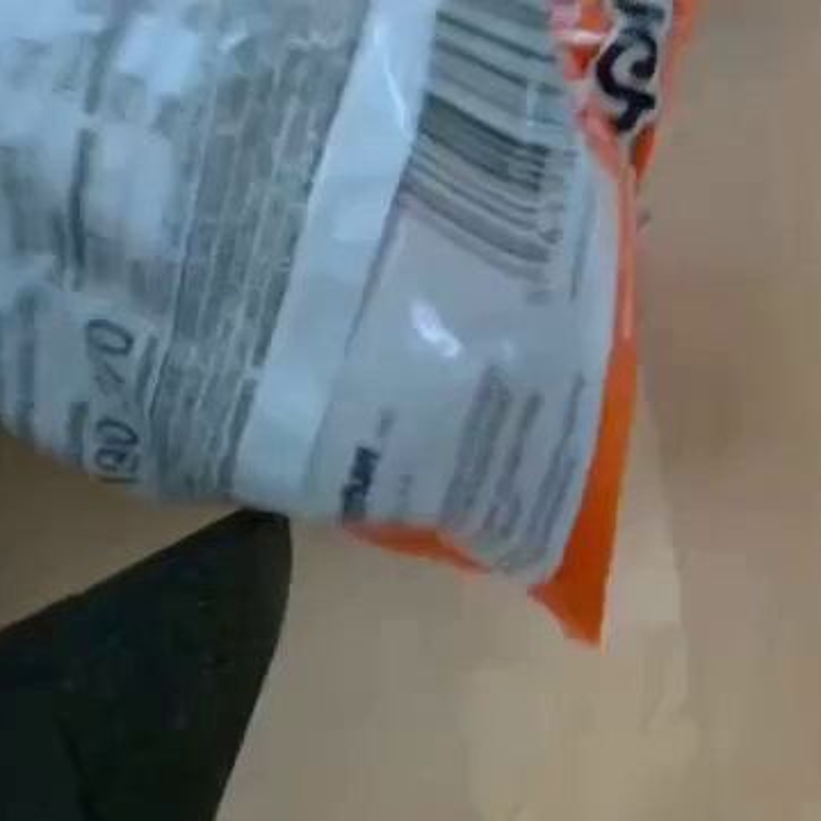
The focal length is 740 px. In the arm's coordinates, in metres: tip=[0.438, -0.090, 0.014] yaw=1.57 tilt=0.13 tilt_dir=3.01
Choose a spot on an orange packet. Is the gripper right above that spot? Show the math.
Orange packet: at (288, 277)
Where the gripper would land: (548, 493)
Error right in the picture ~ -0.031 m
Error up in the picture ~ 0.039 m
Picture right, in the arm's axes = (cos(yaw), sin(yaw)) = (cos(1.57), sin(1.57)) = (0.001, 1.000)
Picture up, in the arm's axes = (-sin(yaw), cos(yaw)) = (-1.000, 0.001)
Move = error right * picture right + error up * picture up = -0.031 * (0.001, 1.000) + 0.039 * (-1.000, 0.001) = (-0.039, -0.031) m
New position = tip + move = (0.438, -0.090) + (-0.039, -0.031) = (0.399, -0.121) m
Distance to move = sqrt((-0.039)**2 + (-0.031)**2) = 0.050 m
Lined up (within 0.02 m)? 0.050 >= 0.02, so no
